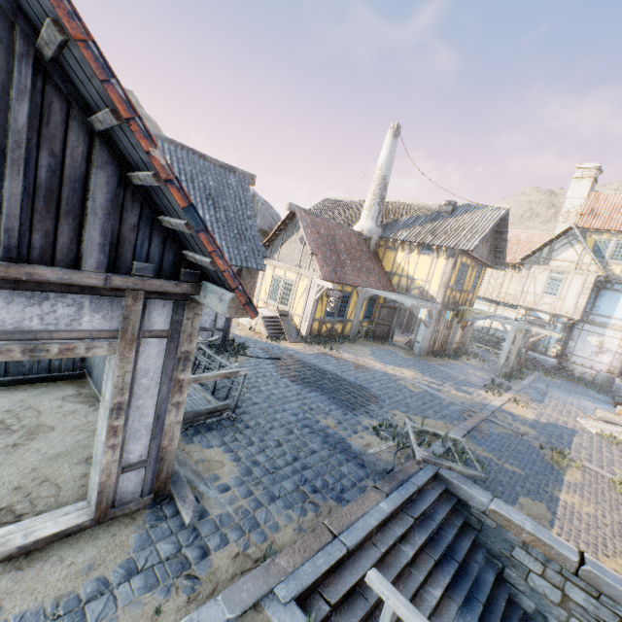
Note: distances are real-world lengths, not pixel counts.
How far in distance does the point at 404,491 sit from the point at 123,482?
4586 millimetres

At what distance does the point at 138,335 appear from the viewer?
137 inches

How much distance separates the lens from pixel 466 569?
5500 millimetres

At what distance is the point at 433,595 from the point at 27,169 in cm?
708

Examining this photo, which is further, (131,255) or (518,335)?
(518,335)

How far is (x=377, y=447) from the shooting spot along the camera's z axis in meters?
6.91

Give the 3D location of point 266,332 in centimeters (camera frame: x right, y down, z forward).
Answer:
(-189, 94, 1331)

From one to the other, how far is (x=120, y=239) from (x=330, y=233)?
13.4 m

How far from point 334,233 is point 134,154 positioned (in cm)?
1388

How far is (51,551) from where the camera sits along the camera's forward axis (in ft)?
11.0

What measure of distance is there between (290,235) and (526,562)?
1337cm

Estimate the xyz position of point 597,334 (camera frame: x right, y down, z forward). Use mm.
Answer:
(19039, 1584, 20688)

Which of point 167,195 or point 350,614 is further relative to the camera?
point 350,614

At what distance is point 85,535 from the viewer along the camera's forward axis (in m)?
3.61

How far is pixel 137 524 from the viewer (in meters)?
3.89

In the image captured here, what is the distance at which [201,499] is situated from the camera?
4.49 m

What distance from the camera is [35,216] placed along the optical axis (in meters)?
2.44

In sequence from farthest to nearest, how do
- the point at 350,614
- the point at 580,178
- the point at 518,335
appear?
1. the point at 580,178
2. the point at 518,335
3. the point at 350,614

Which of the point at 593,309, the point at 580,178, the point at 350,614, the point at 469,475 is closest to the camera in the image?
the point at 350,614

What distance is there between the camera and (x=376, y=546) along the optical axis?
4.61 m

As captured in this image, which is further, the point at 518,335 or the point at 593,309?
the point at 593,309

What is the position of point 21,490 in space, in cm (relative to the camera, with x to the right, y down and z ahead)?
(-368, 228, 396)

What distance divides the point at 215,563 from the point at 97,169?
4.33 m
